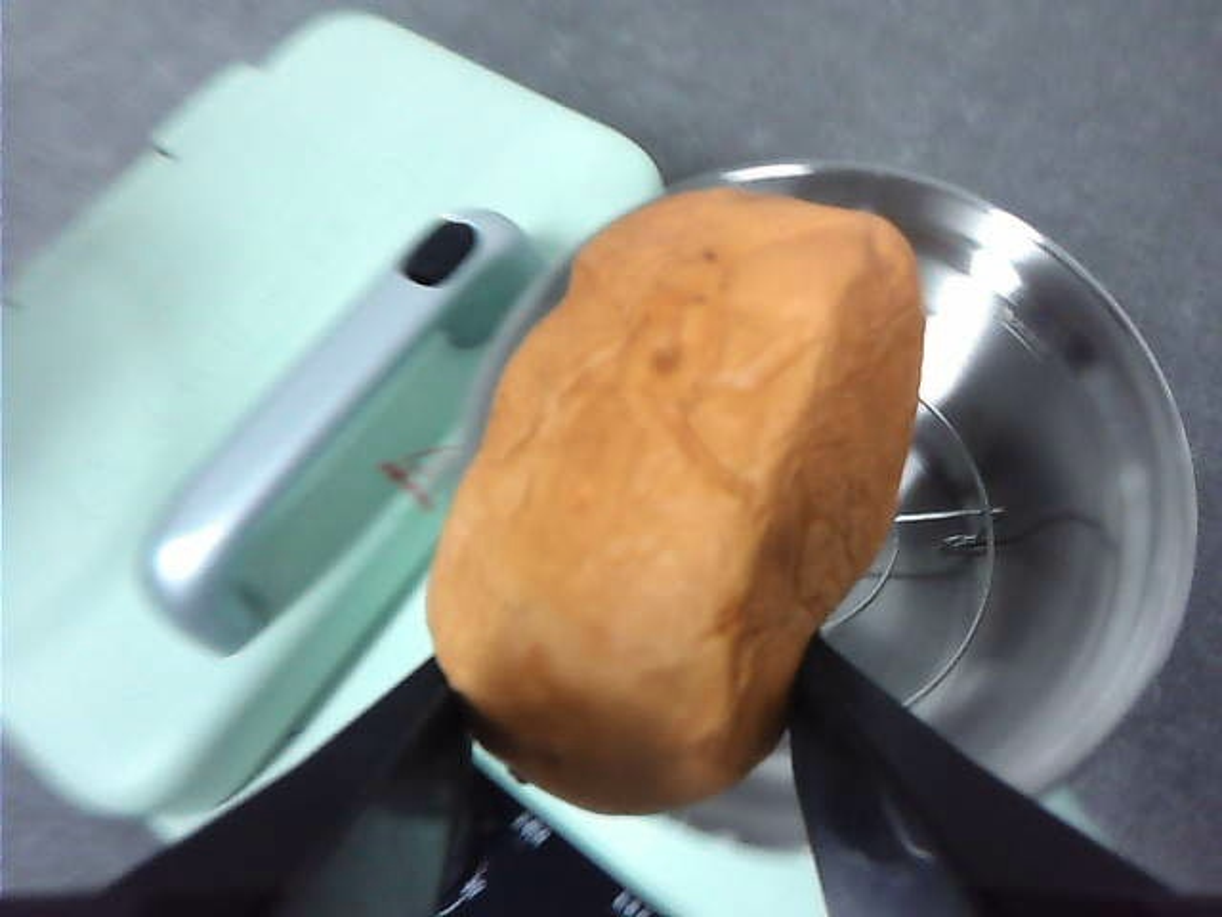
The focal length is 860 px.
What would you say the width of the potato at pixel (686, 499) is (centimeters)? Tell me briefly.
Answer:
Around 5.0 cm across.
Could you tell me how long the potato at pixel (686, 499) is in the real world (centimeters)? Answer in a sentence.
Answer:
I make the potato at pixel (686, 499) about 7.4 cm.
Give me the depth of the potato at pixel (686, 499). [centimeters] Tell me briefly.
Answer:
About 8.4 cm.
